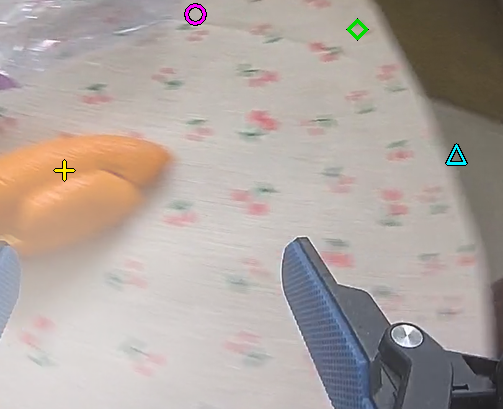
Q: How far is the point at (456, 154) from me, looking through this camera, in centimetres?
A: around 59.9 centimetres
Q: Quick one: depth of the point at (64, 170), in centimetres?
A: around 14.1 centimetres
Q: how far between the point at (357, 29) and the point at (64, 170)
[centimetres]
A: around 18.9 centimetres
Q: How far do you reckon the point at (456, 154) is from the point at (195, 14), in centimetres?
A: around 50.8 centimetres
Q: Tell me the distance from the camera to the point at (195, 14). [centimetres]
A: around 21.4 centimetres
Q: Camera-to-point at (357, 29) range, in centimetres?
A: around 24.5 centimetres
